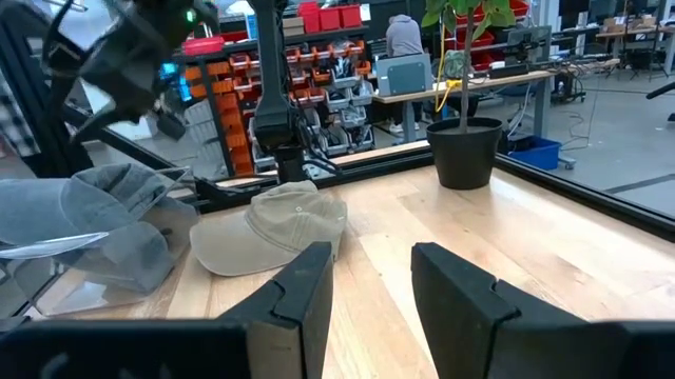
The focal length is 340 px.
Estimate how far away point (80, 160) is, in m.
0.55
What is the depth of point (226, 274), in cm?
41.2
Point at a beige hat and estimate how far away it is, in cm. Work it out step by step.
Pixel: (247, 242)
Opposite edges: (190, 242), (346, 214)
Apparent size = sqrt((346 - 190)^2 + (242 - 214)^2) = 158 px
Real size: about 20.0 cm
Depth = focal length * real size / apparent size = 340 * 20.0 / 158 = 43.0 cm
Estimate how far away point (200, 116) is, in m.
2.29
